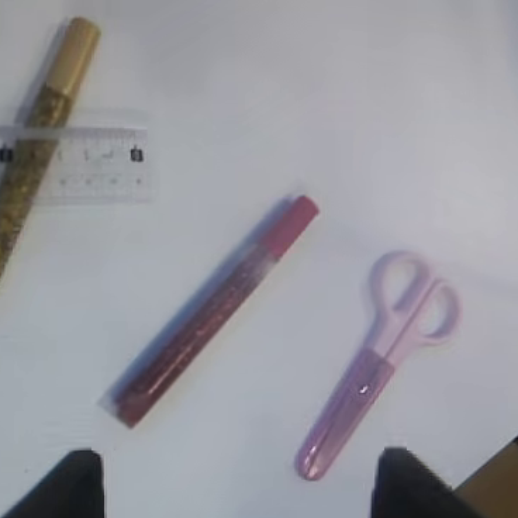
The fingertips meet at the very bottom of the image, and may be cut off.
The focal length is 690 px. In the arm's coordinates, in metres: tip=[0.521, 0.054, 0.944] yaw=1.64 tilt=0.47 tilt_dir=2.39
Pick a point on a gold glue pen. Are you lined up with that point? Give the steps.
Gold glue pen: pixel (21, 169)
Going straight down, the gripper lands at: (86, 368)
Offset right in the image ≈ -0.025 m
Offset up in the image ≈ 0.079 m
Image right, in the arm's axes = (cos(yaw), sin(yaw)) = (cos(1.64), sin(1.64)) = (-0.069, 0.998)
Image up, in the arm's axes = (-sin(yaw), cos(yaw)) = (-0.998, -0.069)
Move = offset right × image right + offset up × image up = -0.025 × (-0.069, 0.998) + 0.079 × (-0.998, -0.069) = (-0.077, -0.030) m
Target = tip + move = (0.521, 0.054) + (-0.077, -0.030) = (0.444, 0.024) m
Length of the move = √((-0.077)² + (-0.030)²) = 0.083 m
Lined up (within 0.02 m)? 0.083 ≥ 0.02, so no
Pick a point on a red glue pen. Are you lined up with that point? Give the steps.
Red glue pen: pixel (214, 310)
Going straight down, the gripper lands at: (86, 368)
Offset right in the image ≈ 0.054 m
Offset up in the image ≈ 0.024 m
Image right, in the arm's axes = (cos(yaw), sin(yaw)) = (cos(1.64), sin(1.64)) = (-0.069, 0.998)
Image up, in the arm's axes = (-sin(yaw), cos(yaw)) = (-0.998, -0.069)
Move = offset right × image right + offset up × image up = 0.054 × (-0.069, 0.998) + 0.024 × (-0.998, -0.069) = (-0.028, 0.052) m
Target = tip + move = (0.521, 0.054) + (-0.028, 0.052) = (0.493, 0.106) m
Length of the move = √((-0.028)² + 0.052²) = 0.059 m
Lined up (within 0.02 m)? 0.059 ≥ 0.02, so no
